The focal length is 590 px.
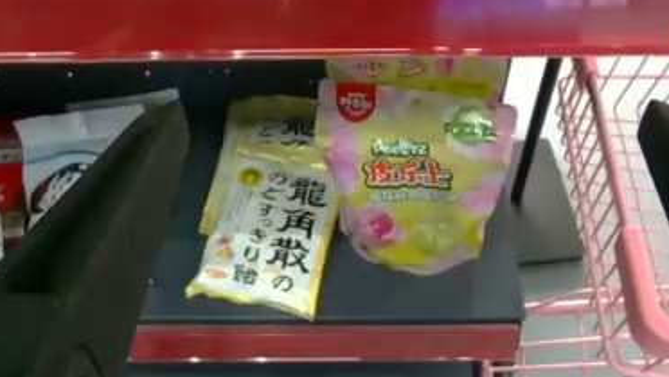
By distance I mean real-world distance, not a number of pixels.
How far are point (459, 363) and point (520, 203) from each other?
0.372 m

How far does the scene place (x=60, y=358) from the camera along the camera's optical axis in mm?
75

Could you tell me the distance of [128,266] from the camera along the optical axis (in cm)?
9.5

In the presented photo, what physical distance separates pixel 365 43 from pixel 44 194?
51.2 centimetres

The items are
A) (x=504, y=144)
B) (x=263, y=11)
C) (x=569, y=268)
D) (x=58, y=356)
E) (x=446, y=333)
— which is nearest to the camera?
(x=58, y=356)

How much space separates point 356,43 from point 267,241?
1.279 feet

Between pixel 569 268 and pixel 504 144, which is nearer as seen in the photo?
pixel 504 144

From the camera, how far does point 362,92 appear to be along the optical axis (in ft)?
1.666

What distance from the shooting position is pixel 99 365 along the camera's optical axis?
3.38 inches

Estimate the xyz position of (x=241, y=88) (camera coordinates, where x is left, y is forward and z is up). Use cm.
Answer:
(11.5, 73.5, 12.5)

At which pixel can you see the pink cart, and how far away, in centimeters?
[666,334], 35.3 centimeters

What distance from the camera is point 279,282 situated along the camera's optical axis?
600 mm

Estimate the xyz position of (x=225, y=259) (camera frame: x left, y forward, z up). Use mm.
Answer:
(110, 611, -71)

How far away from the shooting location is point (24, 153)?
66.8 centimetres

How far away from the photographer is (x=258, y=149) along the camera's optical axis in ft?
2.230

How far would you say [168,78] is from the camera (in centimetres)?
72.6

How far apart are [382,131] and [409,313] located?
0.641ft

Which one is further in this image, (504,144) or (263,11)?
(504,144)
